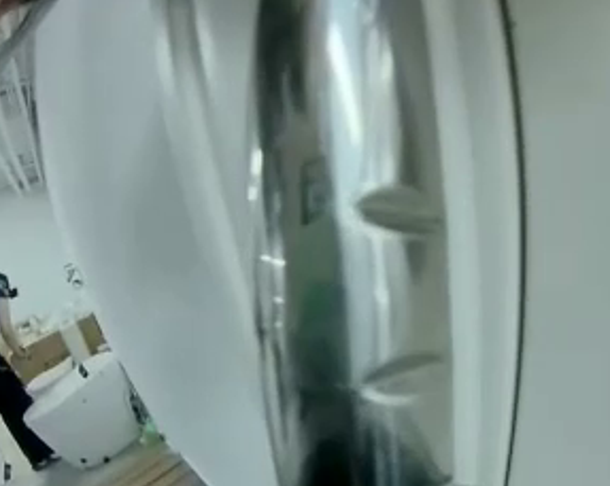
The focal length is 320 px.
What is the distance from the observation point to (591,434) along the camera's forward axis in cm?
6.0

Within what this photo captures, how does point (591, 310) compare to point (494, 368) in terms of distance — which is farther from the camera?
point (494, 368)

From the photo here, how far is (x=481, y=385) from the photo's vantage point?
0.09m

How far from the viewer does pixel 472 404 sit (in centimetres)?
8.8

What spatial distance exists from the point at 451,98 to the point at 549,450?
116 mm

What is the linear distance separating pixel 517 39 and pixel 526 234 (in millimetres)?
49

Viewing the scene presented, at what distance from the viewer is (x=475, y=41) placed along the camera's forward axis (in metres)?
0.07

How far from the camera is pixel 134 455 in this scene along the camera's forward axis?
1.44 metres

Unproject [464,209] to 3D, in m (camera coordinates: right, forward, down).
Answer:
(0.041, 0.078, -0.010)

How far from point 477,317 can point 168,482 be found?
152.1 centimetres

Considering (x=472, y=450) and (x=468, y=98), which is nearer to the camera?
(x=468, y=98)

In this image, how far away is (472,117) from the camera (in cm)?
7.2

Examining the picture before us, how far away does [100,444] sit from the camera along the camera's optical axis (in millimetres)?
1525

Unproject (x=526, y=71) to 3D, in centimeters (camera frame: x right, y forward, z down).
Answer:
(4.9, 6.3, -4.4)

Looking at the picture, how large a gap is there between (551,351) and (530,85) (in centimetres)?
7.1

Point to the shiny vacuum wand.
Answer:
(341, 198)

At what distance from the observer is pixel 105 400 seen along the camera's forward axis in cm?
163.4

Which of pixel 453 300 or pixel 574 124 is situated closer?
pixel 574 124
